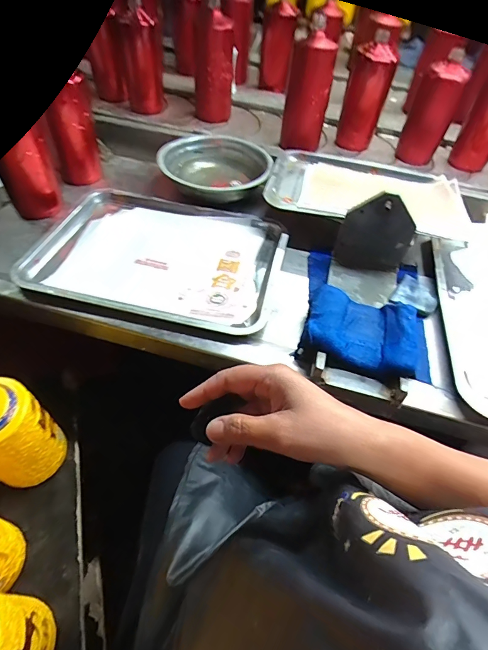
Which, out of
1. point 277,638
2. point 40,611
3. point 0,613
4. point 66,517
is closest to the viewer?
point 277,638

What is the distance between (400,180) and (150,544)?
2.346 ft

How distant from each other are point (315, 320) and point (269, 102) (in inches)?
30.10

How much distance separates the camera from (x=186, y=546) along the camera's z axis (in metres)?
0.38

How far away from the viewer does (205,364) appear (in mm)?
478

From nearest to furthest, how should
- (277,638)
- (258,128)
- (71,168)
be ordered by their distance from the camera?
1. (277,638)
2. (71,168)
3. (258,128)

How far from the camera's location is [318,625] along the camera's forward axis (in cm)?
16.1

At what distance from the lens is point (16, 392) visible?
1.378 feet

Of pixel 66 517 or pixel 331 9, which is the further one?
pixel 331 9

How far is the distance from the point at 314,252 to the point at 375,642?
0.51m

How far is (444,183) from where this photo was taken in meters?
0.66

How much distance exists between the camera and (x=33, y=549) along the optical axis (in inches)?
17.86

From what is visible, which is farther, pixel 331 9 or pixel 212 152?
pixel 331 9

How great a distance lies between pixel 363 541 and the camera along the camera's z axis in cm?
19.1

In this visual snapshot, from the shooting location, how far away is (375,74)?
2.318 feet

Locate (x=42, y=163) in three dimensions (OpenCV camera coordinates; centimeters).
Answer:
(-30.8, -24.7, 56.4)

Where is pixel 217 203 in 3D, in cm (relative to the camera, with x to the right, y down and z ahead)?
(-4.7, -21.6, 65.4)

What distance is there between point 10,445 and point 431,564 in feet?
1.38

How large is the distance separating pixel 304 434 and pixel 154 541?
1.043ft

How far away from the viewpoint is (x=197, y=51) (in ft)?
2.56

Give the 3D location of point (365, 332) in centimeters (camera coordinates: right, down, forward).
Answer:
(14.9, 1.0, 45.1)

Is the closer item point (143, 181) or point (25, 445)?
point (25, 445)

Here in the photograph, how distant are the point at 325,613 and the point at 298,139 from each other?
32.92 inches
